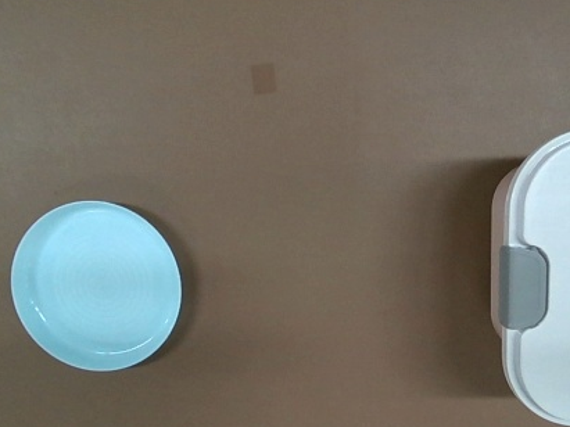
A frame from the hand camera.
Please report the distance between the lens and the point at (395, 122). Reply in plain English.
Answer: Along the camera's viewing axis, the point at (395, 122) is 55.0 cm out.
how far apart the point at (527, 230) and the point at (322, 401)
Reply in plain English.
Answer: The point at (322, 401) lies at a distance from the point at (527, 230) of about 30.3 cm.
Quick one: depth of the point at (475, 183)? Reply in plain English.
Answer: The distance between the camera and the point at (475, 183) comes out to 54.7 cm.
